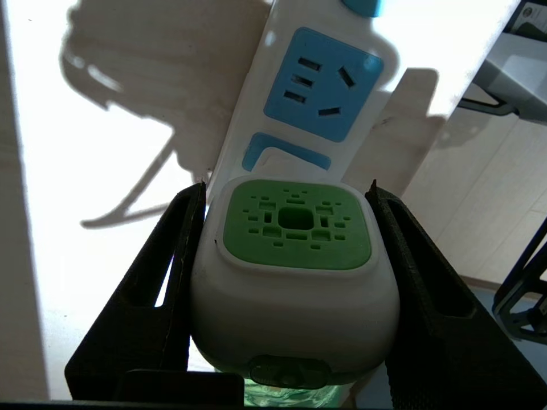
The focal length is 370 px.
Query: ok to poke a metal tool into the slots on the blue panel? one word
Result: No
Query: Pixel (224, 113) closer than pixel (4, 343)? Reply YES or NO.
Result: YES
Query: Nearer to camera: pixel (231, 265), or the free blue socket seen at (323, 86)? Tell me briefly.
Result: Pixel (231, 265), by the look of it.
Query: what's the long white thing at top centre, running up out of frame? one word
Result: Extension
Query: Checking: how far is pixel (40, 200) from my camera right now? Tell me briefly.
Result: 20.5cm, roughly.
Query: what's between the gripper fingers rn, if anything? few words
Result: white device with a green top
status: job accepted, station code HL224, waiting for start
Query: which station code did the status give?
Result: The station code is HL224.
